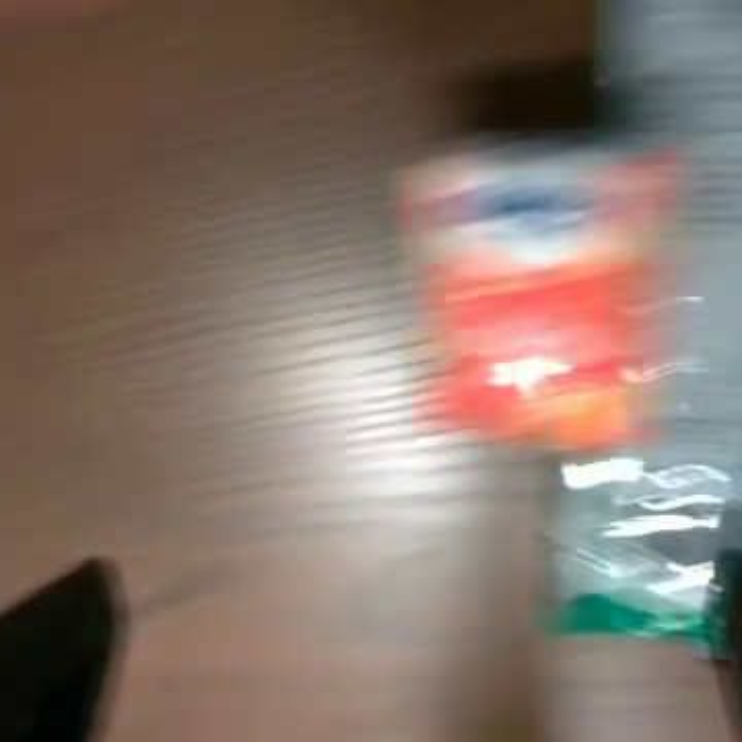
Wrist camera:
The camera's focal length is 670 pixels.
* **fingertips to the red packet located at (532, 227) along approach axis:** 0.075 meters
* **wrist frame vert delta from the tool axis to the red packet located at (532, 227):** 0.038 meters up
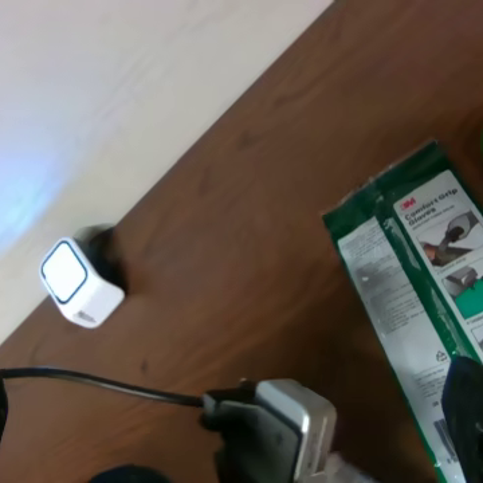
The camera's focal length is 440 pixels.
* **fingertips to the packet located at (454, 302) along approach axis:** 0.241 meters
